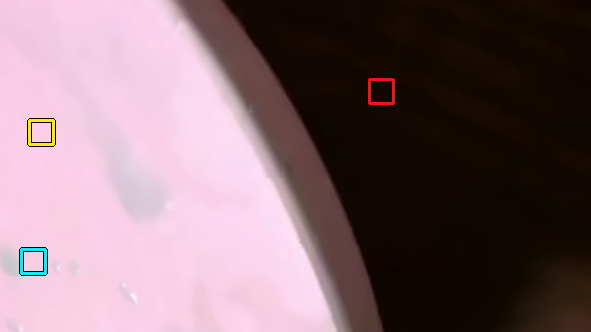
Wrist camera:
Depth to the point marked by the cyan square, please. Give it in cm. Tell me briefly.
14.0 centimeters or so.
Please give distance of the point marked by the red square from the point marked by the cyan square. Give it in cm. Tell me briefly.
Approximately 7.9 centimeters.
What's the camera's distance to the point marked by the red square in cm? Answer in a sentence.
It's about 11.4 centimeters away.
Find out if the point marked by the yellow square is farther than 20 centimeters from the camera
no
